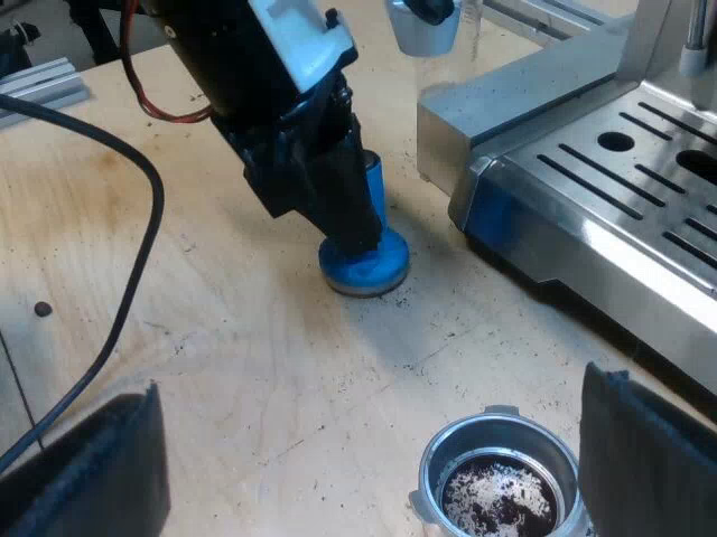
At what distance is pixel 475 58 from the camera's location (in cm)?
49.7

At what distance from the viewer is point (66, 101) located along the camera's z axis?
540 millimetres

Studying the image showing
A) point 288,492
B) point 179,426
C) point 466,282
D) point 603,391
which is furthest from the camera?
point 466,282

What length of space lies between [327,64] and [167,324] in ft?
0.545

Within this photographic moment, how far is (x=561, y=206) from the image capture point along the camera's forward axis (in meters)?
0.336

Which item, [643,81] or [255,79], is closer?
[255,79]

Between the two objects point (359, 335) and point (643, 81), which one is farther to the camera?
point (643, 81)

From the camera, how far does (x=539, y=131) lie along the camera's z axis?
1.269ft

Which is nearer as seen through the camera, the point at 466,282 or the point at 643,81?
the point at 466,282

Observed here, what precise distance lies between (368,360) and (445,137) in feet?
0.490

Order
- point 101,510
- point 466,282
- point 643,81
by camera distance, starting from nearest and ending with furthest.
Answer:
1. point 101,510
2. point 466,282
3. point 643,81

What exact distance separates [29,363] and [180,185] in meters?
0.157

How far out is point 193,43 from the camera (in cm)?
26.8

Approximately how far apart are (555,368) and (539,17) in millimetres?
357

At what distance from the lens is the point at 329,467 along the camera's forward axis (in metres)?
0.304

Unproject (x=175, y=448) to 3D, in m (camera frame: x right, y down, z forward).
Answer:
(-0.088, 0.077, 0.315)

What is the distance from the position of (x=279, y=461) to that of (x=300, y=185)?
124mm

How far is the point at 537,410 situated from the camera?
1.047 feet

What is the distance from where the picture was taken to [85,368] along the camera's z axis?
1.153 feet

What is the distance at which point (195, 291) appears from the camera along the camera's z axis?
387 millimetres

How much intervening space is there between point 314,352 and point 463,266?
0.101m

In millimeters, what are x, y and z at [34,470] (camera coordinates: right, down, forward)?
(-36, 21, 75)

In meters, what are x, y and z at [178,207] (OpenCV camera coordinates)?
(-0.122, -0.047, 0.443)
